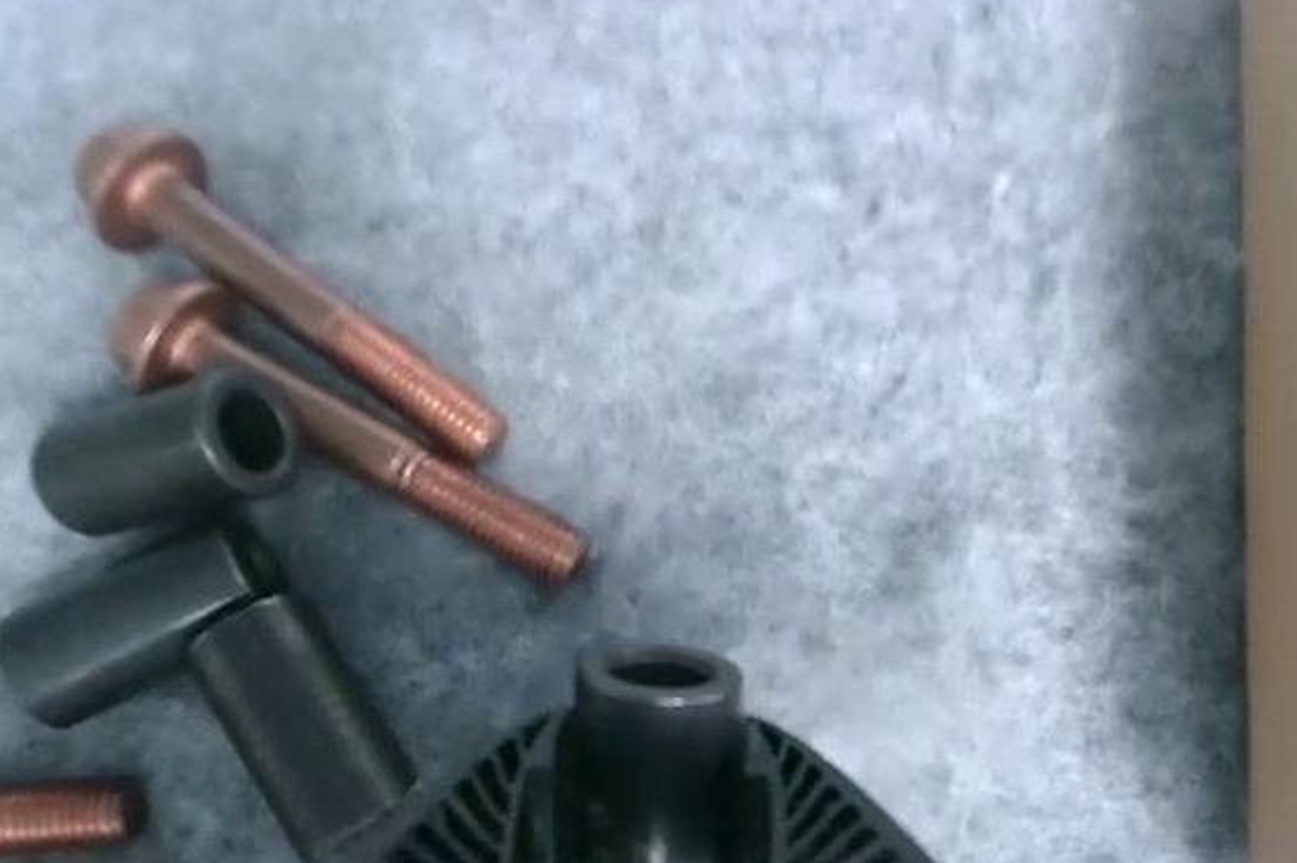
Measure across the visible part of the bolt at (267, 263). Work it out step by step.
Real size ≈ 5.9 cm
Opposite edges: (83, 151), (430, 362)
Size in pixels = √((430 - 83)² + (362 - 151)²) = 406 px
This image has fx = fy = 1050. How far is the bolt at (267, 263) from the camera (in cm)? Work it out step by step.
Depth = focal length × real size / size in pixels = 1050 × 5.9 / 406 = 15.3 cm
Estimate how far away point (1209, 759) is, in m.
0.14
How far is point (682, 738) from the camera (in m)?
0.11
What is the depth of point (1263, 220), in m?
0.15
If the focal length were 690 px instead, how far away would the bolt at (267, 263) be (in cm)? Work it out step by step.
Depth = focal length × real size / size in pixels = 690 × 5.9 / 406 = 10.0 cm
